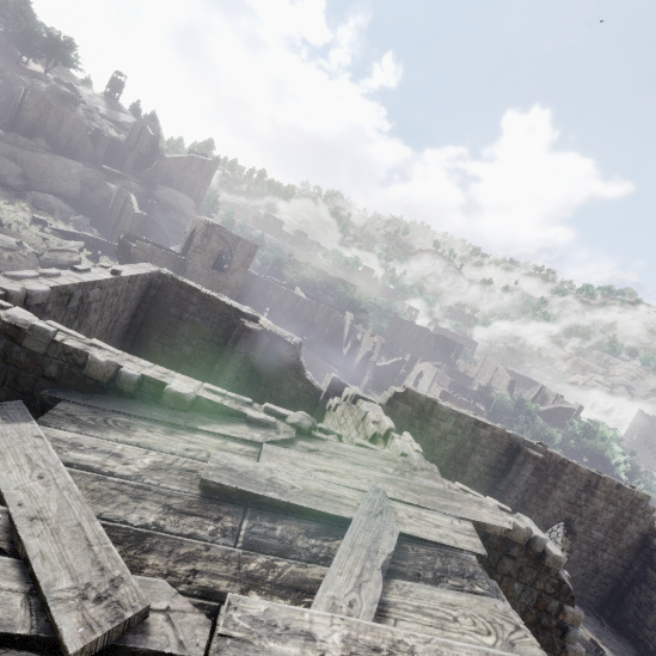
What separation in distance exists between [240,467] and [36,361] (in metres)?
4.15

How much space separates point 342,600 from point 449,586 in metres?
1.68

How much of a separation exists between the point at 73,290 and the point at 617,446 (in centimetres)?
7372

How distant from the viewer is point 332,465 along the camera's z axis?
271 inches

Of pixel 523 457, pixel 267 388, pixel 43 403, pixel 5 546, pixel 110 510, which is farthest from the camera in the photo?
pixel 523 457

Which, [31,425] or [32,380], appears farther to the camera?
[32,380]

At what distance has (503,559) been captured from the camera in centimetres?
865

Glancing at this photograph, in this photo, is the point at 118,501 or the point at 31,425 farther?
the point at 31,425

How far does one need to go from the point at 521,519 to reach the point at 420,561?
4.75m

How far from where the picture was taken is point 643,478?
2637 inches

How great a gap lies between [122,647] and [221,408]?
4.00 m

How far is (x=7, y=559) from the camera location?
157 inches

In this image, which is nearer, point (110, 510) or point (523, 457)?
point (110, 510)

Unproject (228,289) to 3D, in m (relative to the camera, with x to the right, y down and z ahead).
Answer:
(-10.67, -4.18, 41.02)

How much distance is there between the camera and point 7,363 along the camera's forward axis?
263 inches

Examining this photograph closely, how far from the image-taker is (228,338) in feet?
54.3

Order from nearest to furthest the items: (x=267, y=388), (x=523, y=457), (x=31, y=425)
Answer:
1. (x=31, y=425)
2. (x=267, y=388)
3. (x=523, y=457)

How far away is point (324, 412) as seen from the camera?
56.7ft

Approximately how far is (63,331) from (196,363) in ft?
31.7

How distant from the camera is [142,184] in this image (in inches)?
2639

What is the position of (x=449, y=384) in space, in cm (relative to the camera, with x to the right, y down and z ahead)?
(2190, 996, 6924)

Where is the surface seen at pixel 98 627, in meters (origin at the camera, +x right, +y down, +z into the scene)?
(-2.00, 2.61, 3.47)

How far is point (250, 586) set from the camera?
4.54 m
